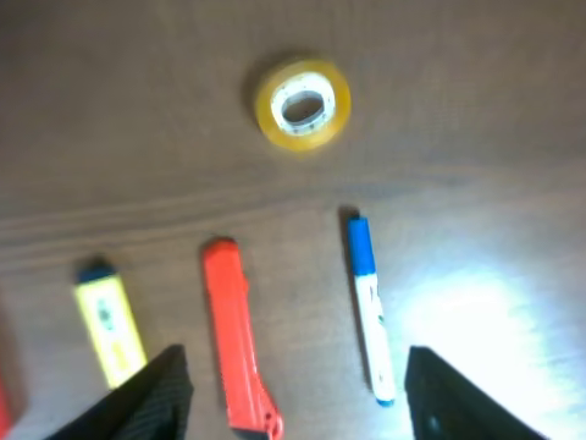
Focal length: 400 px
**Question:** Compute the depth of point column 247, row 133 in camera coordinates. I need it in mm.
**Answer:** That's 257 millimeters.

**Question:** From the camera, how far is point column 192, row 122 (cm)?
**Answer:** Roughly 25.3 centimeters from the viewpoint.

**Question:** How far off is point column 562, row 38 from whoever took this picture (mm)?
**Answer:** Around 259 millimeters.

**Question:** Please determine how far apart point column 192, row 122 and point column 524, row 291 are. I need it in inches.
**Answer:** 10.4 inches

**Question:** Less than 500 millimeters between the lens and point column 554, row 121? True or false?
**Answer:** true

